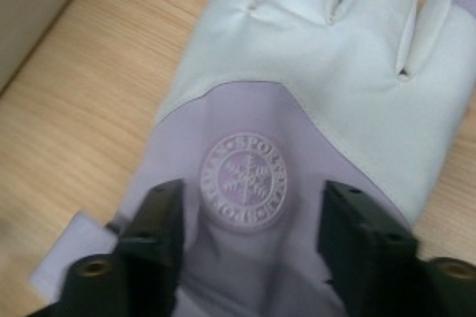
Which way, leftward or rightward in the camera's view, must the glove at column 319, row 92 be slid to knock into the round snowflake badge at column 243, row 175? leftward
If only the left half of the picture were blacked out, would the glove at column 319, row 92 be mostly blacked out too? no
